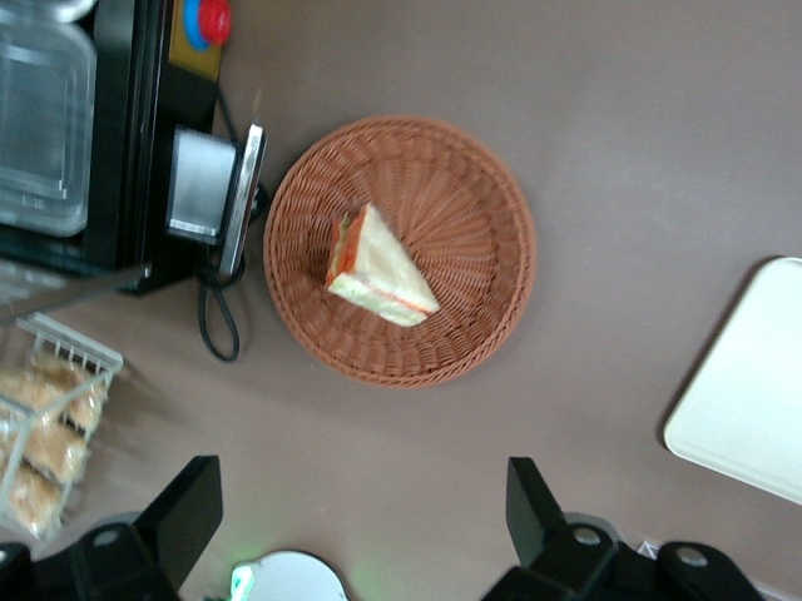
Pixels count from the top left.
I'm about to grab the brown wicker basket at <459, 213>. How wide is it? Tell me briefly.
Somewhere near 288 millimetres.
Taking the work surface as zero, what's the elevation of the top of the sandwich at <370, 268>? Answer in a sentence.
It reaches 134 millimetres.
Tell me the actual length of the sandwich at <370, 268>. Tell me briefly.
138 millimetres or so.
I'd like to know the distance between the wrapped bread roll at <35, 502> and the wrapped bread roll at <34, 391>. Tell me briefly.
Straight line: 149 millimetres.
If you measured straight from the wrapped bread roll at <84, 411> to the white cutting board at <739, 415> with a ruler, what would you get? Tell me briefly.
Straight line: 813 millimetres.
